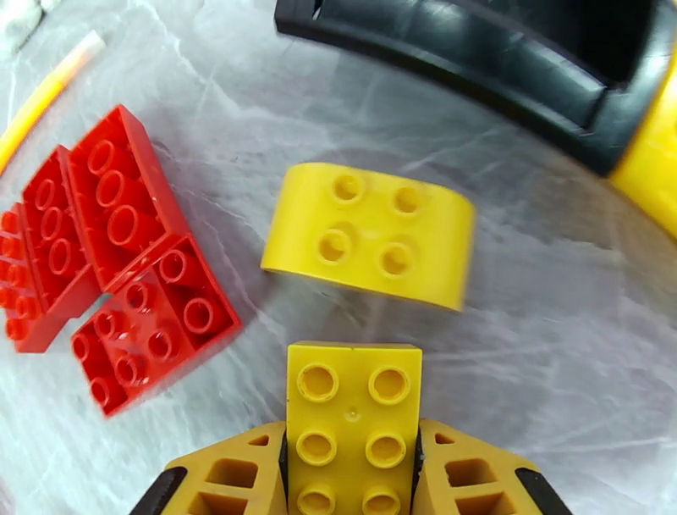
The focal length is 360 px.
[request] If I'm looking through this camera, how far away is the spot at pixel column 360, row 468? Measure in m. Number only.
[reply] 0.072
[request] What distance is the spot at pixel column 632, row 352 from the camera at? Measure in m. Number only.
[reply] 0.100
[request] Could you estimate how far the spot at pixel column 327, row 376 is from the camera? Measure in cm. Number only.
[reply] 7.7
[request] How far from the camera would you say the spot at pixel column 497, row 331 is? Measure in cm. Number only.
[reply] 10.5
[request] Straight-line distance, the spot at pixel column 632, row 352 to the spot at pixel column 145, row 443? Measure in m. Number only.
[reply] 0.191
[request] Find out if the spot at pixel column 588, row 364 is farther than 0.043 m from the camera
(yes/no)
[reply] Yes
